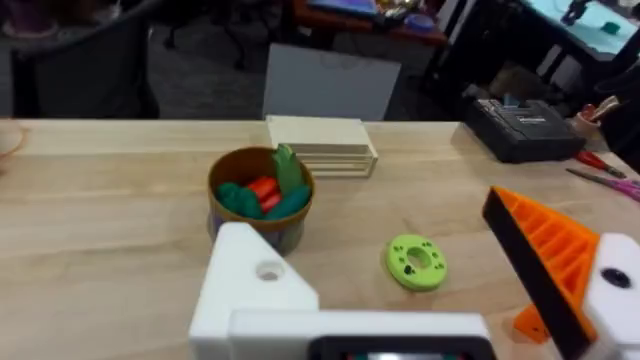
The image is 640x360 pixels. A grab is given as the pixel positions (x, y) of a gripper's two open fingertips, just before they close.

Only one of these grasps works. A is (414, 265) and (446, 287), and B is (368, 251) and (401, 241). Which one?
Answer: A

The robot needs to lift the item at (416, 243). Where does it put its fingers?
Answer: [[386, 273], [445, 280]]

